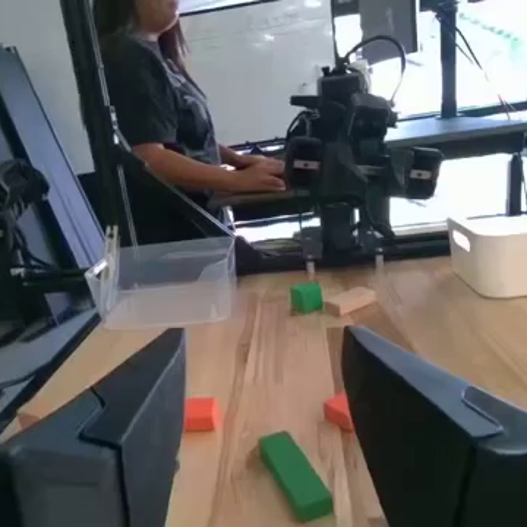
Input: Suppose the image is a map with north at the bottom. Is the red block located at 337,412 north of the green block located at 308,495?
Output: no
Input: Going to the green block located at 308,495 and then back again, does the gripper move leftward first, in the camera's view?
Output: no
